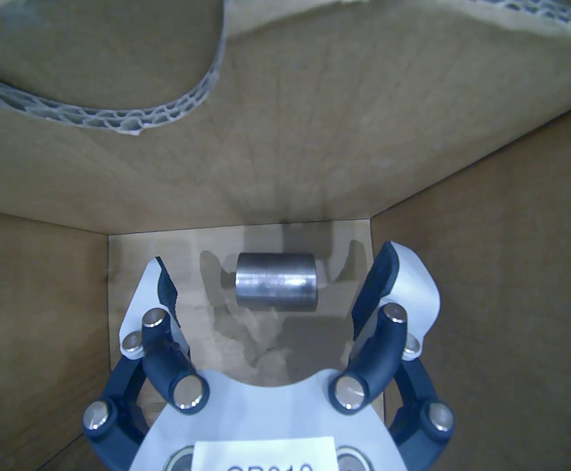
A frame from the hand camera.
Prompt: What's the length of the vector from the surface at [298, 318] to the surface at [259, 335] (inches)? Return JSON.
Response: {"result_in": 1.5}

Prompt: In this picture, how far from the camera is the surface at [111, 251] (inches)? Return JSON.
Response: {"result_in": 8.2}

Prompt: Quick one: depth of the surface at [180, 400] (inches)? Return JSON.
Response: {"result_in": 2.1}

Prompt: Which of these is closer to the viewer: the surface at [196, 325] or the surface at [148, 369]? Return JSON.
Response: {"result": "surface at [148, 369]"}

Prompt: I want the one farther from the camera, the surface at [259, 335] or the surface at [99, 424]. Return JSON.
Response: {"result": "surface at [259, 335]"}

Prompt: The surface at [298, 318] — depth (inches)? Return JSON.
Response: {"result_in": 7.6}

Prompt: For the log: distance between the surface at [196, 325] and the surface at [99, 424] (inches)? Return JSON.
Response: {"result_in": 5.5}

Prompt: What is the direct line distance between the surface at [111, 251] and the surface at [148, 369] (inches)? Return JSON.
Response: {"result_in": 7.4}

